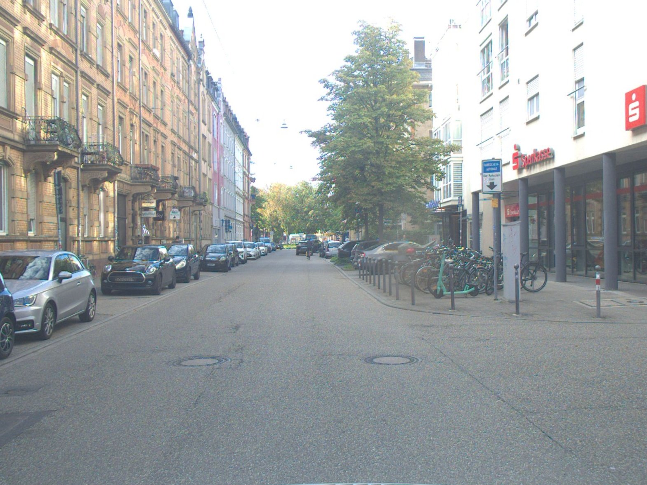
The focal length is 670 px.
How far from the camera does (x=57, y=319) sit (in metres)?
11.5

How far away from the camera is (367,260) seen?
25758mm

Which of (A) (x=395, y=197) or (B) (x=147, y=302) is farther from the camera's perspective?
(A) (x=395, y=197)

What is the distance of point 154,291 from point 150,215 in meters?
17.9

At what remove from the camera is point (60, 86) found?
25.2m

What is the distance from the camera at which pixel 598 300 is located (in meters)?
14.2

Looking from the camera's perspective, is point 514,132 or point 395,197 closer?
point 514,132

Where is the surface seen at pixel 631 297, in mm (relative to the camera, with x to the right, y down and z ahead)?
(6820, 1151, 14614)

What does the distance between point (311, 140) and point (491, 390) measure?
32.5m

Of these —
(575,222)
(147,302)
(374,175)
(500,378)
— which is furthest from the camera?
(374,175)

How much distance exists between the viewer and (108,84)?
3120 cm

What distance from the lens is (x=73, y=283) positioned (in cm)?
1237

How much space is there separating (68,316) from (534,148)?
48.5ft

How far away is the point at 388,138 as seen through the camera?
36295 mm

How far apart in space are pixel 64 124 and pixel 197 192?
36.0m

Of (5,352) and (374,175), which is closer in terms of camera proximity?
(5,352)

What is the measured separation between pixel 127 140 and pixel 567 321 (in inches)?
1081

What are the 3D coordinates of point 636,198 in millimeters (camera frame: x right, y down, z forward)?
(8662, -1159, 18239)

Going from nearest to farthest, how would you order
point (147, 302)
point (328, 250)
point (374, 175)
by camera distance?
point (147, 302) < point (374, 175) < point (328, 250)

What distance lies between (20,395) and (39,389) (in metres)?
0.40

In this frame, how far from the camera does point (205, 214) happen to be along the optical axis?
6126 cm

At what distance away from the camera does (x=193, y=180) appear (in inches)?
2194

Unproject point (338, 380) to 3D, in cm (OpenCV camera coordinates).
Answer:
(16, 141, 715)
